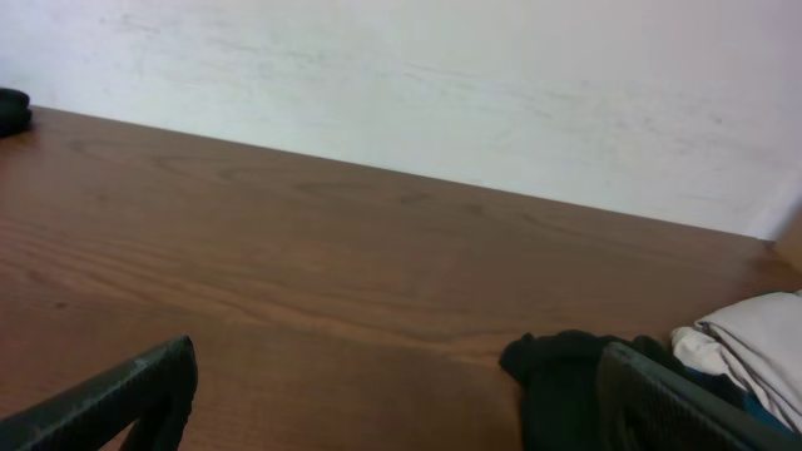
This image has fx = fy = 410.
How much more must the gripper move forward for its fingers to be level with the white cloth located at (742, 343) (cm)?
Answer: 18.3 cm.
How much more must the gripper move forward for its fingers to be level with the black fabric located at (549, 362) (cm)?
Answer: 17.3 cm.
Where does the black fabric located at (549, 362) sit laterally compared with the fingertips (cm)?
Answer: Roughly 11.8 cm right.
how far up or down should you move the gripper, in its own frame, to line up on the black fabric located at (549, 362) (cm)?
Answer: Move 16.0 cm down.
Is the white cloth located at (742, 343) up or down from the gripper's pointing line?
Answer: Shift down.
